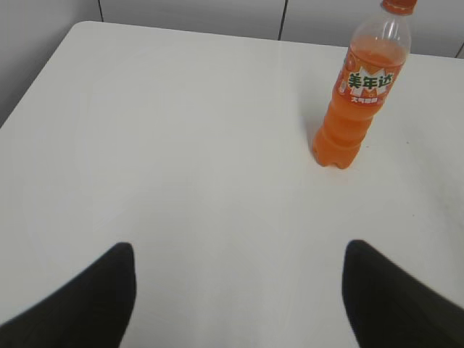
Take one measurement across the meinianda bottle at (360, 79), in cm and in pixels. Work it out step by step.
True size: about 5.8 cm
Edge pixels: (340, 70), (389, 92)
Size in the image = sqrt((389 - 340)^2 + (92 - 70)^2) = 54 px
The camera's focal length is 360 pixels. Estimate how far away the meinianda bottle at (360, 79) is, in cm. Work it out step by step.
Distance = focal length * true size / size in the image = 360 * 5.8 / 54 = 38.7 cm
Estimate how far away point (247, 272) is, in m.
0.37
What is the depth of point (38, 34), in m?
0.63
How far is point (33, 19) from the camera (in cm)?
61.1
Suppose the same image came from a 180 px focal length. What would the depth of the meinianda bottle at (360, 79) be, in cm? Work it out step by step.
Distance = focal length * true size / size in the image = 180 * 5.8 / 54 = 19.3 cm
